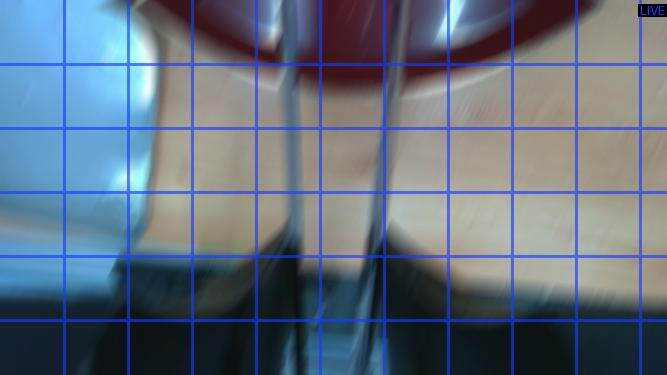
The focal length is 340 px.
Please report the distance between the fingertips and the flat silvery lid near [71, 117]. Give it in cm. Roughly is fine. 20 cm
